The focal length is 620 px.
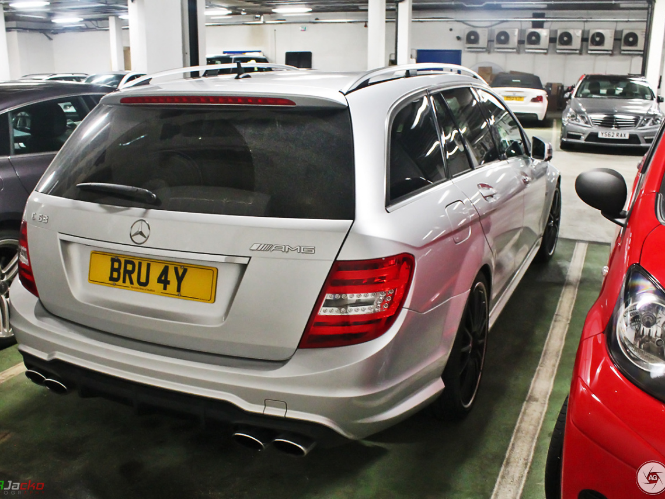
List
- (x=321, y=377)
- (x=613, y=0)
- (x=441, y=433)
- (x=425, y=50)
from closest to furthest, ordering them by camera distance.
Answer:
(x=321, y=377), (x=441, y=433), (x=613, y=0), (x=425, y=50)

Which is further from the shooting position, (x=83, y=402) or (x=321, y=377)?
(x=83, y=402)

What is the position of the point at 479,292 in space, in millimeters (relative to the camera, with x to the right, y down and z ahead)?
(586, 172, 2474)

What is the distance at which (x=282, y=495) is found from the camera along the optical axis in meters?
2.09

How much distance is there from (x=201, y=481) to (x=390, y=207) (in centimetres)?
116

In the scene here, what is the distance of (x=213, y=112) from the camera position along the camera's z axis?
6.56 ft

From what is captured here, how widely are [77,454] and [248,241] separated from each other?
1194mm

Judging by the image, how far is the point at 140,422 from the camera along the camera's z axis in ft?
8.35

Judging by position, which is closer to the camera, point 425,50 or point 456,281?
point 456,281

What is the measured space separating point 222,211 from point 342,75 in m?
0.86

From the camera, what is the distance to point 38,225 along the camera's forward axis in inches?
82.1

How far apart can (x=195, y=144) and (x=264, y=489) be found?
3.85 ft

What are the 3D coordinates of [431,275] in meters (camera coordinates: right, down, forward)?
(0.31, 0.08, 1.95)

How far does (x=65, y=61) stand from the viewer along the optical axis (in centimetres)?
3237

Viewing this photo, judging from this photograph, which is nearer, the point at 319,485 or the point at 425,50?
the point at 319,485

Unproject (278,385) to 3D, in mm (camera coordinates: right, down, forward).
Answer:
(-151, 379, 1736)

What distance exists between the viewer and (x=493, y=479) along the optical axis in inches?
85.8

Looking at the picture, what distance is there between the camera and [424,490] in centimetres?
211

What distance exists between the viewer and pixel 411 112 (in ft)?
7.47

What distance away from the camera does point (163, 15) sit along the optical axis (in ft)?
21.0

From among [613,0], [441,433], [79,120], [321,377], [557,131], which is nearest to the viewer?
[321,377]

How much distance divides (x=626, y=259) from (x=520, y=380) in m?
1.25

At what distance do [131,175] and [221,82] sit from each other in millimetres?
476
